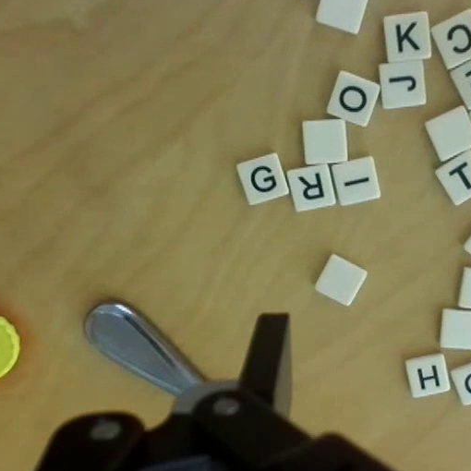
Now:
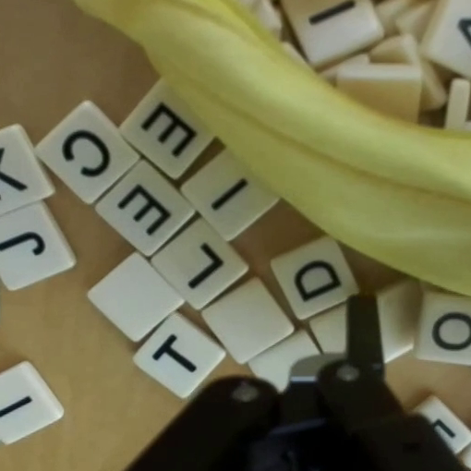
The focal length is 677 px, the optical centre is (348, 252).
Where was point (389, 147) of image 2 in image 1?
out of view
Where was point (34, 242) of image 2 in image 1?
[410, 82]
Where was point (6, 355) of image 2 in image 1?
[359, 149]
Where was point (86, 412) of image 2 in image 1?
[393, 198]
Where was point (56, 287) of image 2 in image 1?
[406, 115]
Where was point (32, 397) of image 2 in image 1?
[370, 178]
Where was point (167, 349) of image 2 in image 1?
[459, 170]
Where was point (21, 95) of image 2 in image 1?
out of view
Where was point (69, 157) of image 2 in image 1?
[449, 38]
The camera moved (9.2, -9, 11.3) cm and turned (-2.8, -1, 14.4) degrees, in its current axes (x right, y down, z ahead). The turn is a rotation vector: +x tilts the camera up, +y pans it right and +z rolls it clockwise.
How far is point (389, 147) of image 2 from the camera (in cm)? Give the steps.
In image 1: out of view, so can't triangulate
Depth ≈ 13.1 cm
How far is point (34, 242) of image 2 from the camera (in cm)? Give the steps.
In image 1: (410, 82)
Lens distortion: small
With the camera's turn undone = (410, 82) rotated by (2.8, 1, -14.4) degrees = (374, 35)
Shift in x = 374 − 34 = 340 px
Pixels from centre = 374 − 348 = 26 px
Depth = (focal length × move right − pixels from centre × move ahead) / shift = (677 × 9.2 − 26 × 11.3) / 340 = (6228.4 − 293.8) / 340 = 5934.6 / 340 = 17.5 cm
